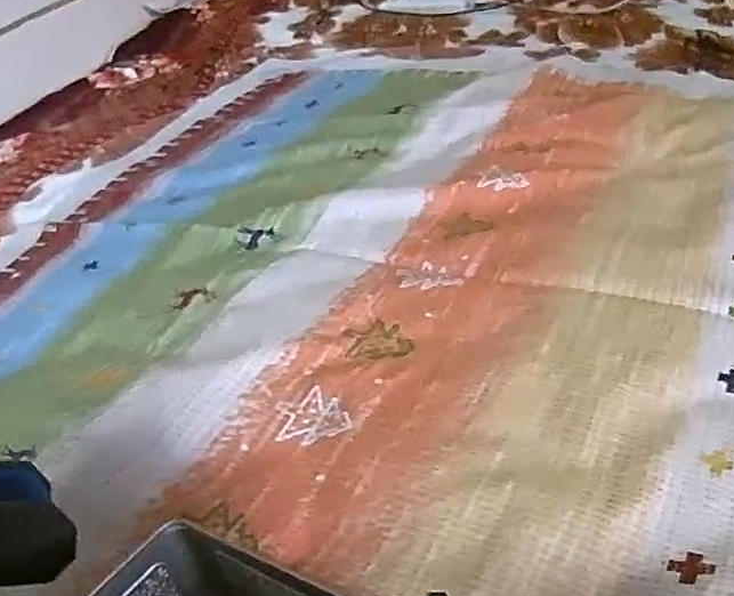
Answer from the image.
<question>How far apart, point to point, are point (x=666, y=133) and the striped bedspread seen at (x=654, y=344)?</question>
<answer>30.6cm</answer>
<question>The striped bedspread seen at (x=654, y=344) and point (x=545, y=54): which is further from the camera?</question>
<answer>point (x=545, y=54)</answer>
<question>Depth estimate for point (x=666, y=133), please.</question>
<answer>57.6cm</answer>
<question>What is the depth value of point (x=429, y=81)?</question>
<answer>76.5cm</answer>
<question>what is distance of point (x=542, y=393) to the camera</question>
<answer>33.8cm</answer>
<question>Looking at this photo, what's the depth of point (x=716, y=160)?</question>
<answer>52.5cm</answer>
